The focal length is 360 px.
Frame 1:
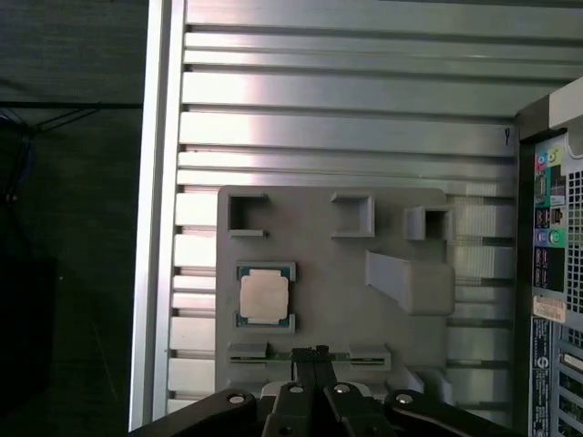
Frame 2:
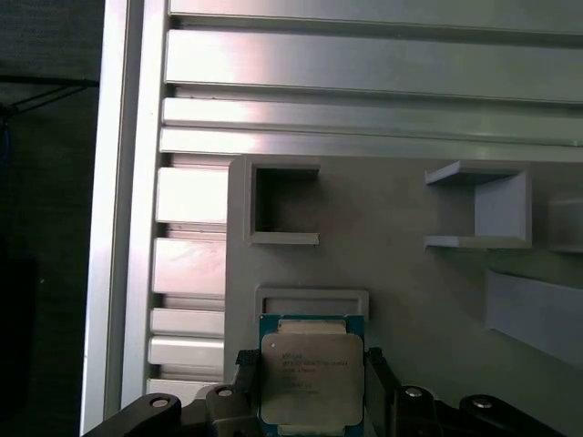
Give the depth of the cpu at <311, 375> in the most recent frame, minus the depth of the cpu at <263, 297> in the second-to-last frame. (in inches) -7.0 in
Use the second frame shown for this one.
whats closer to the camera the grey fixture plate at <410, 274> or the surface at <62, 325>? the grey fixture plate at <410, 274>
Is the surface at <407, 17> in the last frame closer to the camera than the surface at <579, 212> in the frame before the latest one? yes
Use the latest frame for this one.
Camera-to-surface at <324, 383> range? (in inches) 5.8 in
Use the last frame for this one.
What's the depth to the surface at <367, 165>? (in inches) 7.8 in
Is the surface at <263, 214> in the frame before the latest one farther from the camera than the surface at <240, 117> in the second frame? yes
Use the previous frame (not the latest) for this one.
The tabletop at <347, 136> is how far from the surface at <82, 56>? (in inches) 49.7 in
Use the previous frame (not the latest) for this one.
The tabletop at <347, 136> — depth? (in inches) 13.9 in
